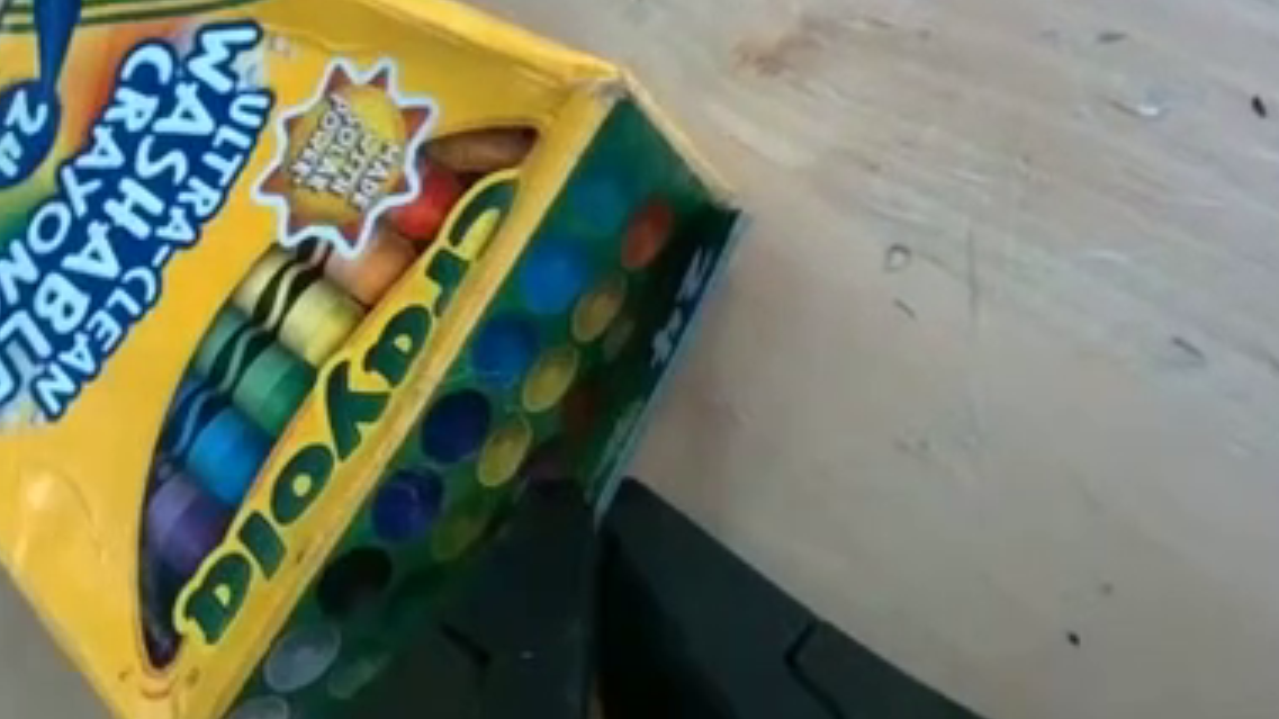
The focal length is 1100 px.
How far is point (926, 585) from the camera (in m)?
0.089
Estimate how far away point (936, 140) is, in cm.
10.1
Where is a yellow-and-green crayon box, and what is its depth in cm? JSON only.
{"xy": [261, 288], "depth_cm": 9.9}
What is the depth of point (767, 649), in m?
0.070
